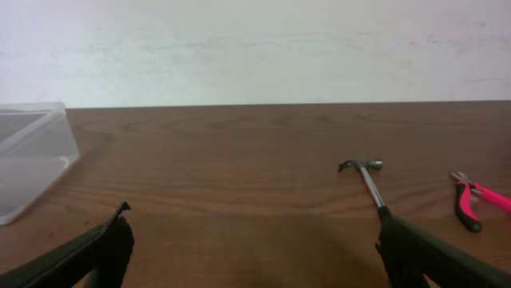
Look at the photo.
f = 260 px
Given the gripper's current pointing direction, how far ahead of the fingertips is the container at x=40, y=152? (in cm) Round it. 25 cm
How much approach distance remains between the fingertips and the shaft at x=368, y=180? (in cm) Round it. 24 cm
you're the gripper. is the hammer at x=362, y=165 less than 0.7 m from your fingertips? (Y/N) Y
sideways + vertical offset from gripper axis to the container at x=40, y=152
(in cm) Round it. 31 cm left, 9 cm down
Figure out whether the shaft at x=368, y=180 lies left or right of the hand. Right
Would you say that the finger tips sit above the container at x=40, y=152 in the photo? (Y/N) N
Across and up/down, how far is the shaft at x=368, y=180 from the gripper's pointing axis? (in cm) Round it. 16 cm right, 13 cm down
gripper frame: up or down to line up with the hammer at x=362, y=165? Down
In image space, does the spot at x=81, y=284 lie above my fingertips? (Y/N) N
